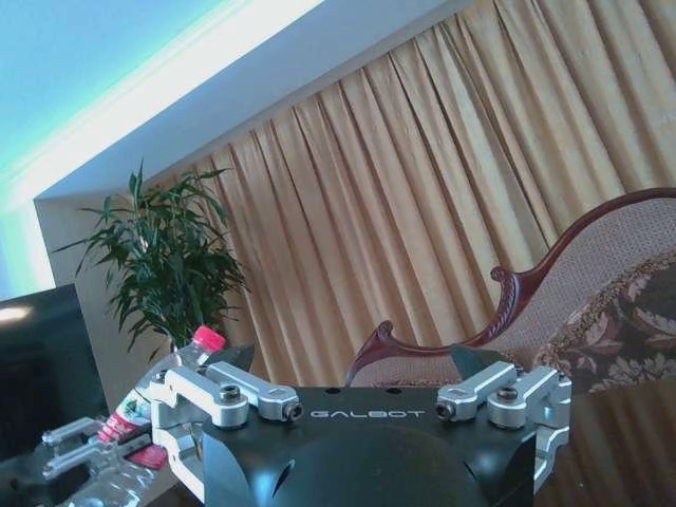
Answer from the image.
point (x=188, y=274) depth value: 2.16 m
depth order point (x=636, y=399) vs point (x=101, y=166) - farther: point (x=101, y=166)
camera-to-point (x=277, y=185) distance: 2.76 m
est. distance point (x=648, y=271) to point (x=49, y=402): 2.70 m
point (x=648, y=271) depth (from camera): 1.30 m
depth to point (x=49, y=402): 2.12 m
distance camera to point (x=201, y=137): 2.56 m
